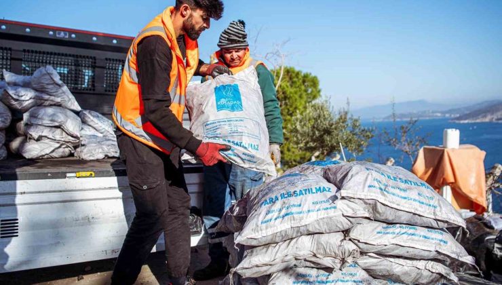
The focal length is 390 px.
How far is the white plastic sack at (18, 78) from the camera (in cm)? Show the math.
Opposite edges: (3, 76), (30, 83)
Real size ≈ 27.2 cm
Size in the image = √((30 − 3)² + (83 − 76)²) = 28 px
Depth = focal length × real size ÷ size in the image = 390 × 27.2 ÷ 28 = 378.9 cm
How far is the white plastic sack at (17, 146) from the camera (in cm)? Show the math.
Opposite edges: (22, 135), (12, 153)
Real size ≈ 17.9 cm
Size in the image = √((22 − 12)² + (153 − 135)²) = 21 px
Depth = focal length × real size ÷ size in the image = 390 × 17.9 ÷ 21 = 332.4 cm
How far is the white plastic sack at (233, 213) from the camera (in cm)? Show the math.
Opposite edges: (249, 192), (224, 233)
Real size ≈ 34.9 cm
Size in the image = √((249 − 224)² + (233 − 192)²) = 48 px
Depth = focal length × real size ÷ size in the image = 390 × 34.9 ÷ 48 = 283.6 cm
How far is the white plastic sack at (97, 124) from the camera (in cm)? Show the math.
Opposite edges: (79, 112), (114, 135)
Real size ≈ 43.3 cm
Size in the image = √((114 − 79)² + (135 − 112)²) = 42 px
Depth = focal length × real size ÷ size in the image = 390 × 43.3 ÷ 42 = 402.1 cm
